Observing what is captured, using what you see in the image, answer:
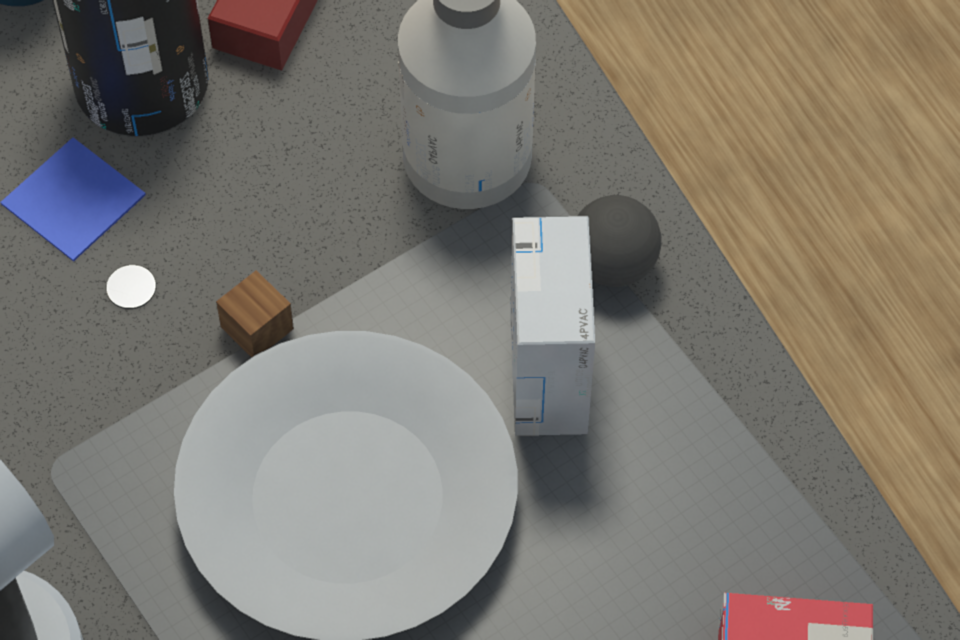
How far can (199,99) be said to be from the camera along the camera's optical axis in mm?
1259

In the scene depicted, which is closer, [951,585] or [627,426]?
[627,426]

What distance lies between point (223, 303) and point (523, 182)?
0.534ft

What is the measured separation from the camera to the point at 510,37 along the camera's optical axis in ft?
3.783

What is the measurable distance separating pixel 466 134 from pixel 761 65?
1.153m

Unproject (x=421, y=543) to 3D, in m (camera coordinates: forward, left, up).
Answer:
(1.148, 0.026, -0.099)

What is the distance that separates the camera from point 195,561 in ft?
3.697

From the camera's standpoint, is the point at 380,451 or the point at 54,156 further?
the point at 54,156

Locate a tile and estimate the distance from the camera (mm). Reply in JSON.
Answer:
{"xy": [73, 199], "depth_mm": 1239}

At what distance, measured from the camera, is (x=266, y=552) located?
114.5 centimetres

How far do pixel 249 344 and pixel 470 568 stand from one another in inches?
6.01

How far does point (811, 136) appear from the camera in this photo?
2260mm

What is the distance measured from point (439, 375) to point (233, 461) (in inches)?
3.97

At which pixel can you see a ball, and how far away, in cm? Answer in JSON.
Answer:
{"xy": [621, 240], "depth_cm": 118.3}

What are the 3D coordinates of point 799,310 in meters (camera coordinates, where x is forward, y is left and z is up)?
(2.175, -0.268, 0.008)

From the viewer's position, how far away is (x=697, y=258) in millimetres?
1226

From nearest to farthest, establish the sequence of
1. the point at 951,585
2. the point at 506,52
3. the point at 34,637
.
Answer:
the point at 34,637 < the point at 506,52 < the point at 951,585

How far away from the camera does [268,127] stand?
49.69 inches

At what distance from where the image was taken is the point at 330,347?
3.875 ft
